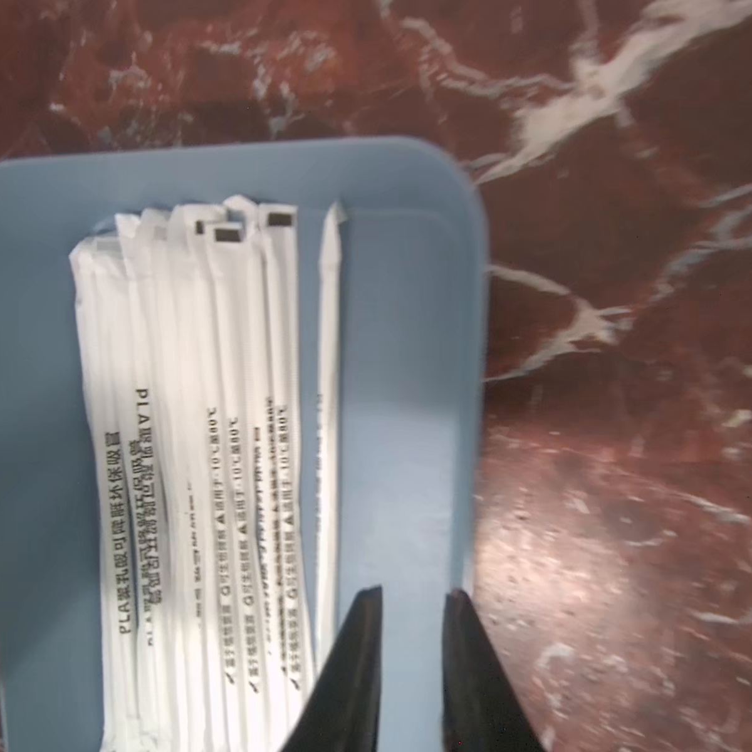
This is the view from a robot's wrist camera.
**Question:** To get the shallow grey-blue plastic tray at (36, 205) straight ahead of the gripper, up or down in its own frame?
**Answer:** up

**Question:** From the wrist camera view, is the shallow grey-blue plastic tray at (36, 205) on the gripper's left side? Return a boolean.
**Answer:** true

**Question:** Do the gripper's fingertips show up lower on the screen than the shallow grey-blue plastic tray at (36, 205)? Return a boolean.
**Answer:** true

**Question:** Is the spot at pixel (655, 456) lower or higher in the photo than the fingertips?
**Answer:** higher

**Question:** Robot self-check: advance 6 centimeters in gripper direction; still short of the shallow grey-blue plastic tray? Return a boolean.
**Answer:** true

